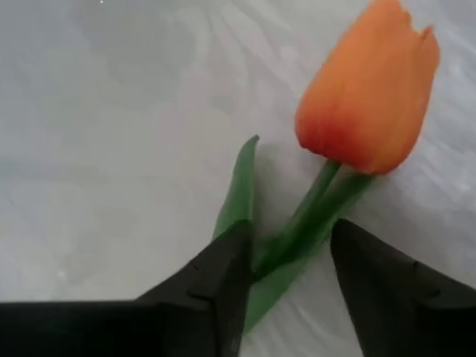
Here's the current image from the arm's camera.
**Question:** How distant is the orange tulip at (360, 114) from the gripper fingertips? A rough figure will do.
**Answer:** The gap is 2 inches.

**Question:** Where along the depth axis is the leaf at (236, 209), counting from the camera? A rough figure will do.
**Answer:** That's 5 inches.

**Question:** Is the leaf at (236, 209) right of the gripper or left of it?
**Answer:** Left, that's it.

